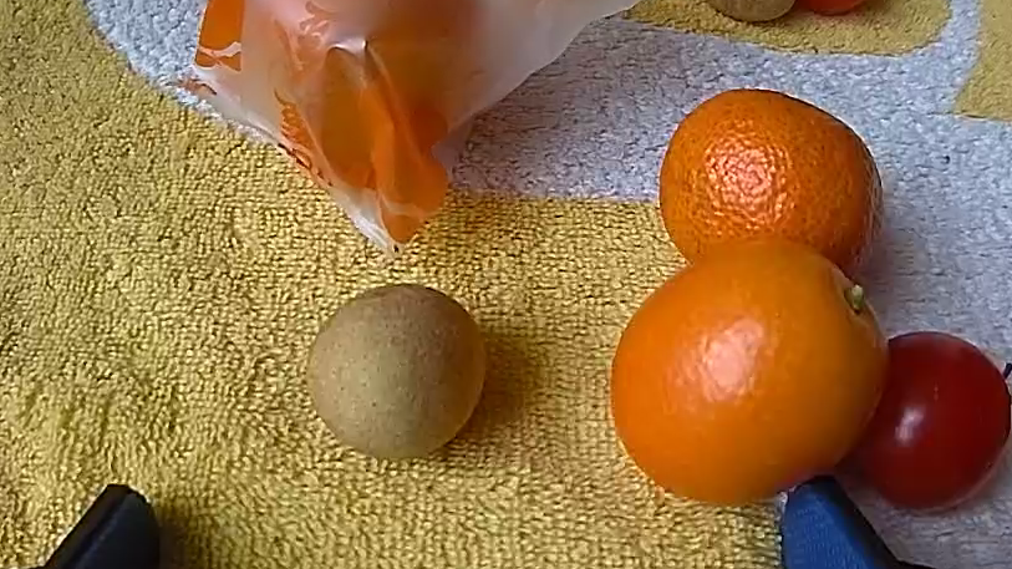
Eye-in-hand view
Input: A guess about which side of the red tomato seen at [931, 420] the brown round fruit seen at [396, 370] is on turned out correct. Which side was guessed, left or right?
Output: Left
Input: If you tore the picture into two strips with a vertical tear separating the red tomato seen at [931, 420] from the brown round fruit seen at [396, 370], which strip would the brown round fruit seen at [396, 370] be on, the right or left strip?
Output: Left
